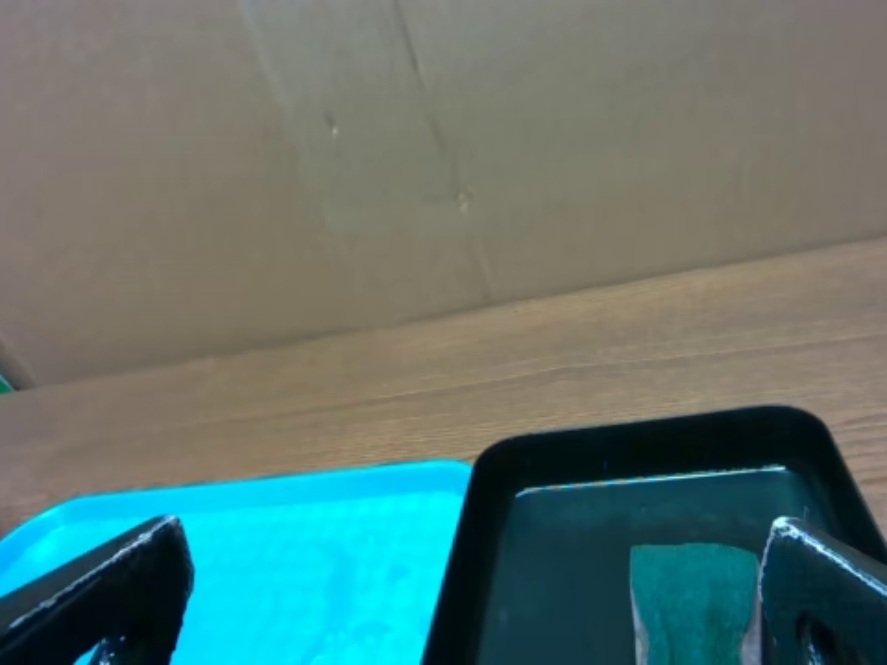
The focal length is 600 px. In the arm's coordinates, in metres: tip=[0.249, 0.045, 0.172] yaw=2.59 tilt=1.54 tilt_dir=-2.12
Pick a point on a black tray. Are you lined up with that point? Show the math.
Black tray: at (583, 492)
Going straight down, the gripper lands: below the image
Error right in the image ≈ 0.015 m
Error up in the image ≈ 0.209 m
Image right, in the arm's axes = (cos(yaw), sin(yaw)) = (cos(2.59), sin(2.59)) = (-0.852, 0.524)
Image up, in the arm's axes = (-sin(yaw), cos(yaw)) = (-0.524, -0.852)
Move = error right * image right + error up * image up = 0.015 * (-0.852, 0.524) + 0.209 * (-0.524, -0.852) = (-0.122, -0.170) m
New position = tip + move = (0.249, 0.045) + (-0.122, -0.170) = (0.127, -0.125) m
Distance to move = sqrt((-0.122)^2 + (-0.170)^2) = 0.209 m
Lined up (within 0.02 m)? 0.209 >= 0.02, so no
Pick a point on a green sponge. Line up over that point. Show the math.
Green sponge: at (693, 580)
Going straight down, the gripper lands: below the image
Error right in the image ≈ 0.053 m
Error up in the image ≈ 0.112 m
Image right, in the arm's axes = (cos(yaw), sin(yaw)) = (cos(2.59), sin(2.59)) = (-0.852, 0.524)
Image up, in the arm's axes = (-sin(yaw), cos(yaw)) = (-0.524, -0.852)
Move = error right * image right + error up * image up = 0.053 * (-0.852, 0.524) + 0.112 * (-0.524, -0.852) = (-0.104, -0.068) m
New position = tip + move = (0.249, 0.045) + (-0.104, -0.068) = (0.145, -0.023) m
Distance to move = sqrt((-0.104)^2 + (-0.068)^2) = 0.124 m
Lined up to begin with (within 0.02 m)? 0.124 >= 0.02, so no
